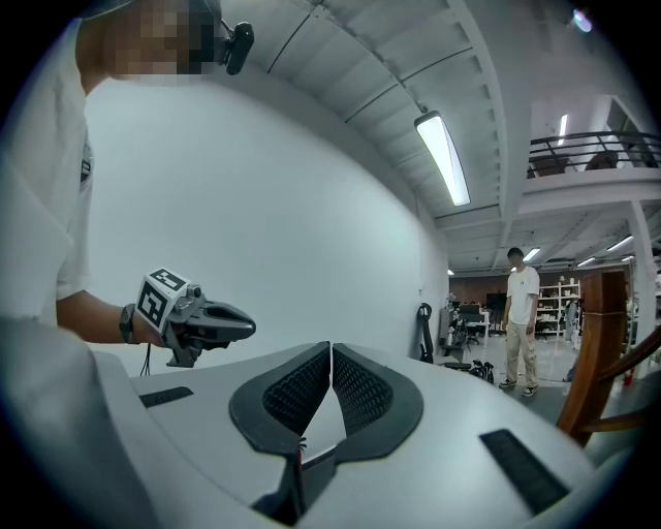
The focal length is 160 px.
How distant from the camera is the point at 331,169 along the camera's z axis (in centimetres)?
88.7

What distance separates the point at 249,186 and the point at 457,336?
3457 mm

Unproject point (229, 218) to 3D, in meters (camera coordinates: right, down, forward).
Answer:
(-0.393, -0.180, 0.523)

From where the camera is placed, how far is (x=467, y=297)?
455.0 centimetres

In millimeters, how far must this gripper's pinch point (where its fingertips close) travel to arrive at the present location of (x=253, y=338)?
581

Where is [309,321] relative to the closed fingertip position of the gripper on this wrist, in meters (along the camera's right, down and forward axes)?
(-0.103, 0.217, 0.612)

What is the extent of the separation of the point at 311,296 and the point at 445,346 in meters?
1.935

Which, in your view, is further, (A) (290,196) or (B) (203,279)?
(A) (290,196)

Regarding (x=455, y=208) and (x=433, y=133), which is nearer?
(x=433, y=133)

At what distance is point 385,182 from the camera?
1350 millimetres

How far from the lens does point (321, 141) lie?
859mm

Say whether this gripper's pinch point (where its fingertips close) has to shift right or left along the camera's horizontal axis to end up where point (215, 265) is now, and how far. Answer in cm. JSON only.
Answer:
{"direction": "left", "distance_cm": 41.1}

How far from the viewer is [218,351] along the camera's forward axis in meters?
0.450

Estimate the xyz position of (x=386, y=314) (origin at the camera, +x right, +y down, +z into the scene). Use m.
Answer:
(0.430, 0.388, 1.163)

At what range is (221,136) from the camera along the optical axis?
482 millimetres

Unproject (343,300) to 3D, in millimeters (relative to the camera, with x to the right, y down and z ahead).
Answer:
(63, 198, 873)

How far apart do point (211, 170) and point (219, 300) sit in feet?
1.657

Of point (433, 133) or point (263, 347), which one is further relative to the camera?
point (433, 133)

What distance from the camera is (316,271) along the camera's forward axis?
2.522 ft

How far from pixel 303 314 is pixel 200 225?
0.557 metres

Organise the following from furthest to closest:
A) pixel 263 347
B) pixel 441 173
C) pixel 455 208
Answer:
pixel 455 208, pixel 441 173, pixel 263 347

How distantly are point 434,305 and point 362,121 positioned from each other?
249.9cm

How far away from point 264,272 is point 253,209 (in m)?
0.266

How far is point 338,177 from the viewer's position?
924 millimetres

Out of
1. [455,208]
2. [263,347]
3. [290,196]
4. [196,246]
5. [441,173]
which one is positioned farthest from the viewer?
[455,208]

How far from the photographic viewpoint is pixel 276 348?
23.52 inches

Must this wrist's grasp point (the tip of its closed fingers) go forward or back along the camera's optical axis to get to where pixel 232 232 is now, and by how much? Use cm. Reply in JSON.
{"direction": "forward", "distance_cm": 42.3}
